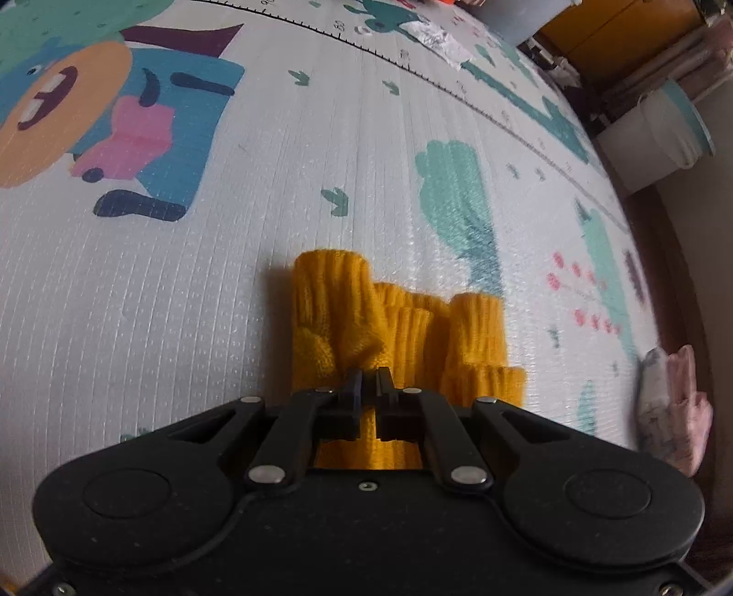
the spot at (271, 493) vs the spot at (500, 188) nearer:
the spot at (271, 493)
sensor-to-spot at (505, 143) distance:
0.422 m
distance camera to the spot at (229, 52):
0.235 m
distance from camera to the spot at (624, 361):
0.411 m
